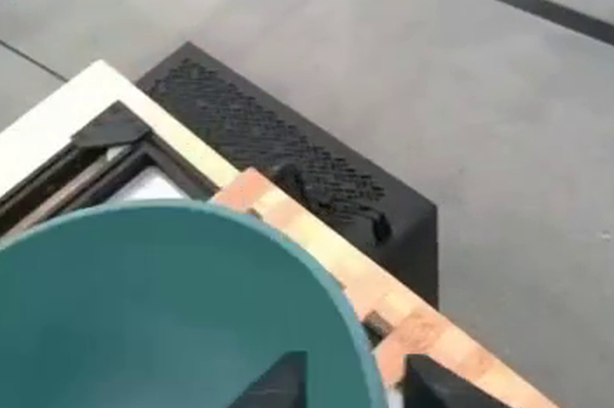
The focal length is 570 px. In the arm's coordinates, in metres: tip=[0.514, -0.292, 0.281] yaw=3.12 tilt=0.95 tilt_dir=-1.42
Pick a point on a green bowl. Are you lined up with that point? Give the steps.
Green bowl: at (82, 346)
Where the gripper would land if lowered vertically: (368, 405)
Gap right in the picture ≈ -0.087 m
Gap up in the picture ≈ 0.032 m
Picture right, in the arm's axes = (cos(yaw), sin(yaw)) = (cos(3.12), sin(3.12)) = (-1.000, 0.022)
Picture up, in the arm's axes = (-sin(yaw), cos(yaw)) = (-0.022, -1.000)
Move = gap right × picture right + gap up × picture up = -0.087 × (-1.000, 0.022) + 0.032 × (-0.022, -1.000) = (0.086, -0.034) m
New position = tip + move = (0.514, -0.292) + (0.086, -0.034) = (0.600, -0.326) m
Length of the move = √(0.086² + (-0.034)²) = 0.092 m
Lined up (within 0.02 m)? 0.092 ≥ 0.02, so no
